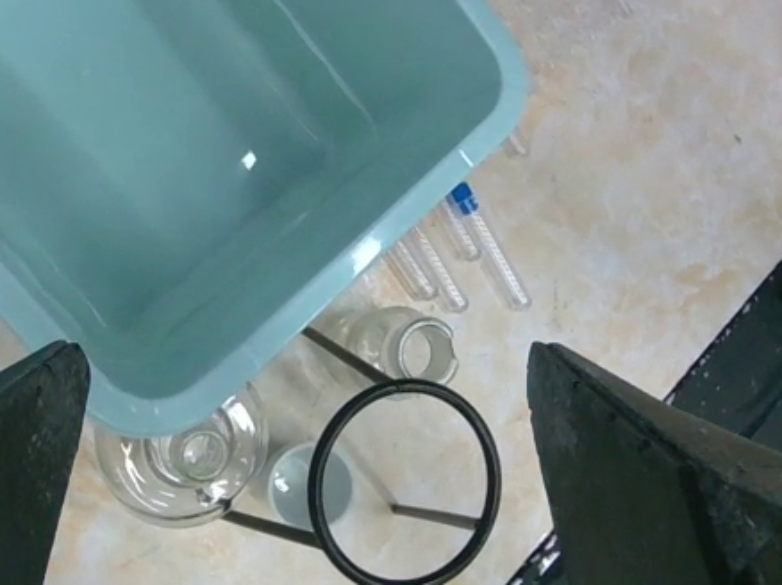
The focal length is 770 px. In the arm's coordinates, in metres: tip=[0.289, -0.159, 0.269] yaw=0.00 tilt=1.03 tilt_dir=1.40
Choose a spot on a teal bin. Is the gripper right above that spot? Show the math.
Teal bin: at (147, 43)
Going straight down, the gripper lands at: (211, 365)
Offset right in the picture ≈ -0.016 m
Offset up in the picture ≈ 0.168 m
Picture right, in the arm's axes = (cos(yaw), sin(yaw)) = (cos(0.00), sin(0.00)) = (1.000, 0.000)
Picture up, in the arm's axes = (-sin(yaw), cos(yaw)) = (0.000, 1.000)
Move = offset right * picture right + offset up * picture up = -0.016 * (1.000, 0.000) + 0.168 * (0.000, 1.000) = (-0.016, 0.168) m
New position = tip + move = (0.289, -0.159) + (-0.016, 0.168) = (0.273, 0.009) m
Length of the move = sqrt((-0.016)^2 + 0.168^2) = 0.169 m
Lined up (within 0.02 m)? 0.169 >= 0.02, so no
